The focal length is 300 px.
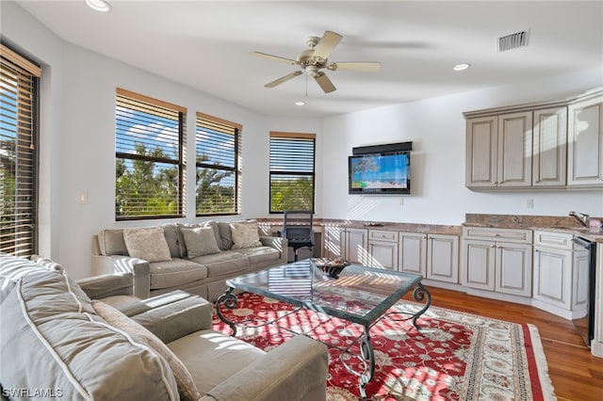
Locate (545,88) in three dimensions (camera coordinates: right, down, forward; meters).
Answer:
(3.08, -1.40, 3.73)

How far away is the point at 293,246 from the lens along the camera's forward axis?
462 centimetres

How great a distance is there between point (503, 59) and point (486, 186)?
4.99 ft

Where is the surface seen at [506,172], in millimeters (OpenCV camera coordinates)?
(2580, -350, 3734)

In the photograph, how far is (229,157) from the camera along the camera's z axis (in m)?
5.01

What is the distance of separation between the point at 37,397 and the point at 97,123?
335 centimetres

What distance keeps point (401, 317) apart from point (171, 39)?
358 centimetres

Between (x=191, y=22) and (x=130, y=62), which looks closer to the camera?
(x=191, y=22)

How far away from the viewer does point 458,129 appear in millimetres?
4301

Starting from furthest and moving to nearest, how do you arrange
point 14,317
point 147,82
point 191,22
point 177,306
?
point 147,82, point 191,22, point 177,306, point 14,317

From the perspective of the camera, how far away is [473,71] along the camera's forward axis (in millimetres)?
3500

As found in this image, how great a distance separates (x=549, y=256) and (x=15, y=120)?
5.38 metres

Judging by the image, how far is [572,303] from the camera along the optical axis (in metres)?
3.03

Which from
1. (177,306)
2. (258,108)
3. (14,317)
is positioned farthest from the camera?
(258,108)

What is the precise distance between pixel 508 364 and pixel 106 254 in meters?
3.76

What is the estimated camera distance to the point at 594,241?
238cm

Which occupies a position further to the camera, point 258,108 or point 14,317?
point 258,108

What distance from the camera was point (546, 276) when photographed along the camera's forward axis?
3.29 metres

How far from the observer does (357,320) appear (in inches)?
70.9

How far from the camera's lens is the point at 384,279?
2709 mm

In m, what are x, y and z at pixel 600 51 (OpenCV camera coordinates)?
(3.02, -1.51, 2.99)

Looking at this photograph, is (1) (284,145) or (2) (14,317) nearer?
(2) (14,317)

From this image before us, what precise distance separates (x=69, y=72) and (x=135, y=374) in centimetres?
354
